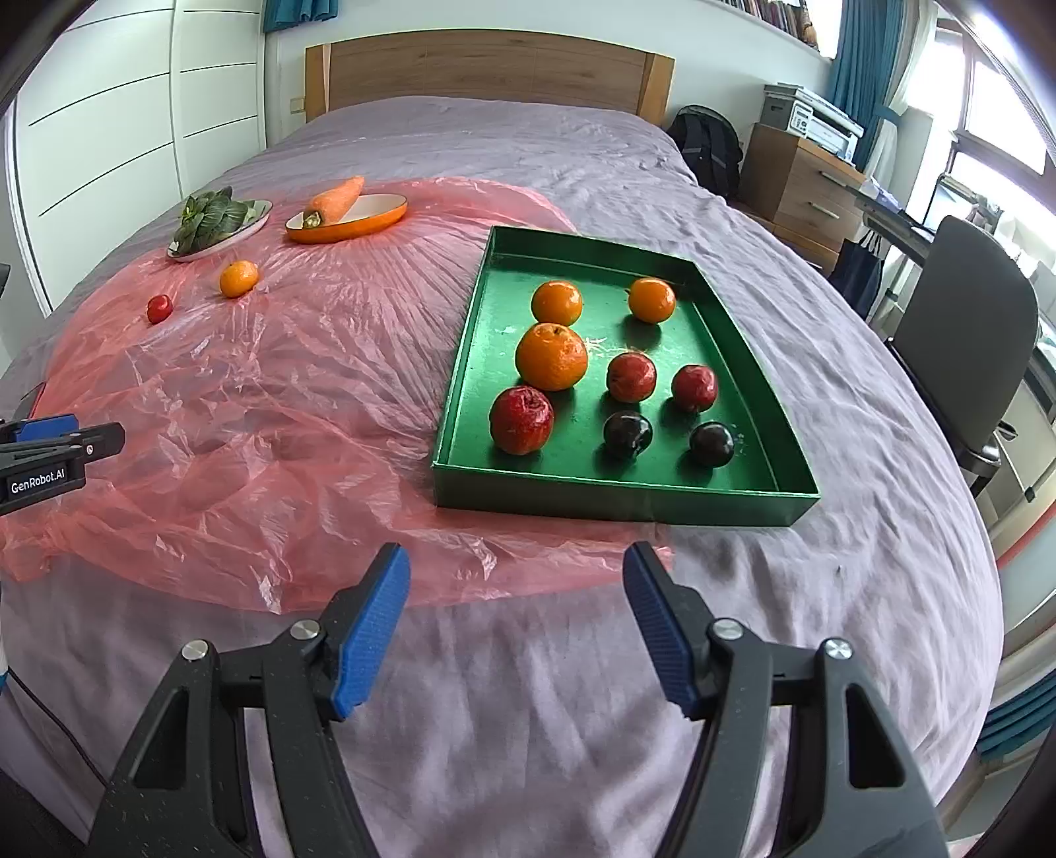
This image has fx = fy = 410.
> Exchanging the red apple near (694, 385) with the small red fruit near (522, 415), does the red apple near (694, 385) travel toward the image's left or right side?
left
> In a top-bottom mirrored copy of this photo, which side shows the red apple near (694, 385), left or right?
right
> If the green tray near (757, 478) were pushed directly toward the centre of the photo, which way would it move in the image, right or left?
left
